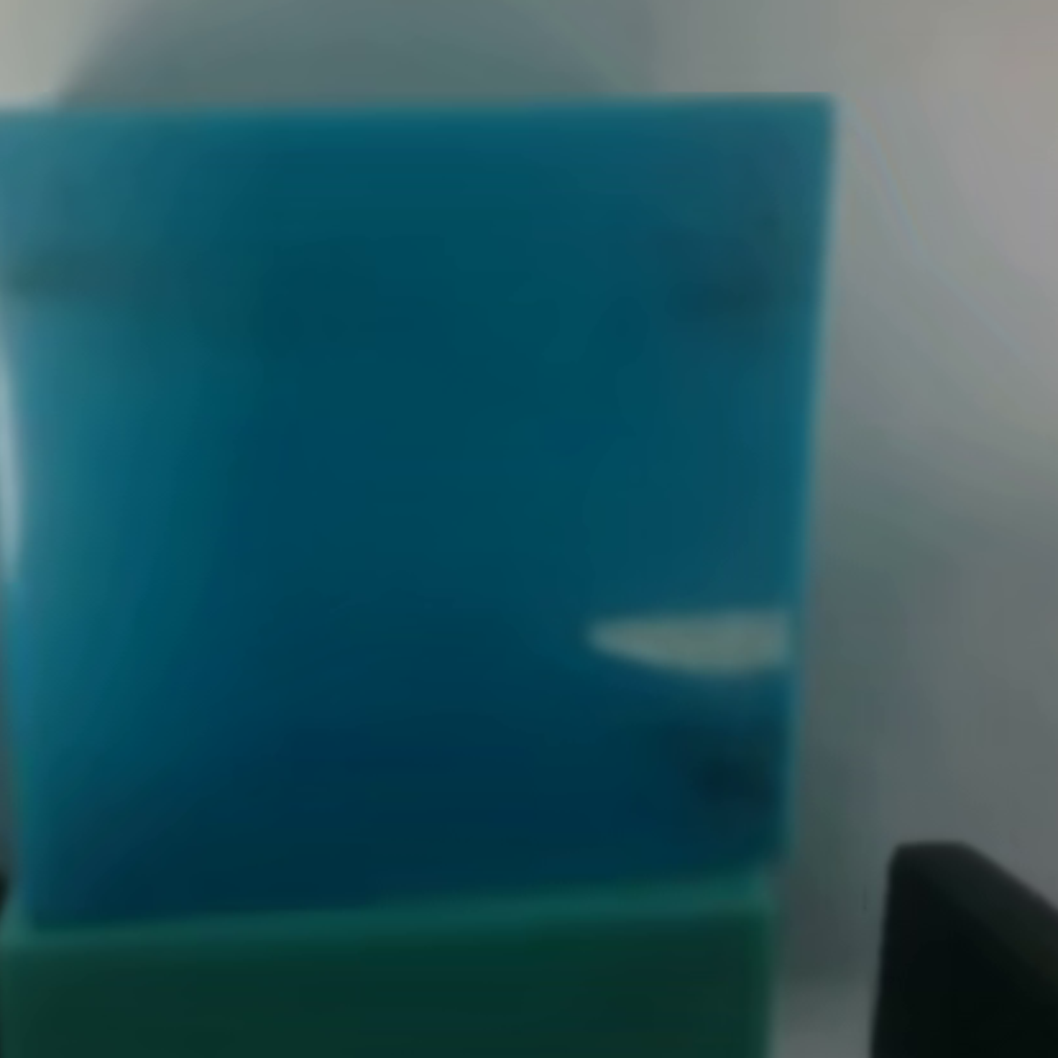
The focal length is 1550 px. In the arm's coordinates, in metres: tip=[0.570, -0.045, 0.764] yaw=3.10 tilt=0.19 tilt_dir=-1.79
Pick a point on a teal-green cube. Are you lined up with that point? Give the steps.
Teal-green cube: pixel (376, 1028)
Going straight down, the gripper lands at: (413, 931)
Gap right in the picture: about -0.005 m
Gap up in the picture: about 0.010 m, after correcting for the viewing angle (in raw pixels, the point is below the landing spot)
Picture right, in the arm's axes = (cos(yaw), sin(yaw)) = (cos(3.10), sin(3.10)) = (-0.999, 0.042)
Picture up, in the arm's axes = (-sin(yaw), cos(yaw)) = (-0.042, -0.999)
Move = gap right * picture right + gap up * picture up = -0.005 * (-0.999, 0.042) + 0.010 * (-0.042, -0.999) = (0.005, -0.010) m
New position = tip + move = (0.570, -0.045) + (0.005, -0.010) = (0.575, -0.055) m
Distance to move = sqrt(0.005^2 + (-0.010)^2) = 0.011 m
Lined up (within 0.02 m)? 0.011 < 0.02, so yes
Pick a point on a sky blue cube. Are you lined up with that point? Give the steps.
Sky blue cube: pixel (389, 504)
Going straight down, the gripper lands at: (413, 931)
Gap right in the picture: about -0.005 m
Gap up in the picture: about 0.039 m
Picture right, in the arm's axes = (cos(yaw), sin(yaw)) = (cos(3.10), sin(3.10)) = (-0.999, 0.042)
Picture up, in the arm's axes = (-sin(yaw), cos(yaw)) = (-0.042, -0.999)
Move = gap right * picture right + gap up * picture up = -0.005 * (-0.999, 0.042) + 0.039 * (-0.042, -0.999) = (0.003, -0.039) m
New position = tip + move = (0.570, -0.045) + (0.003, -0.039) = (0.573, -0.084) m
Distance to move = sqrt(0.003^2 + (-0.039)^2) = 0.039 m
Lined up (within 0.02 m)? 0.039 >= 0.02, so no
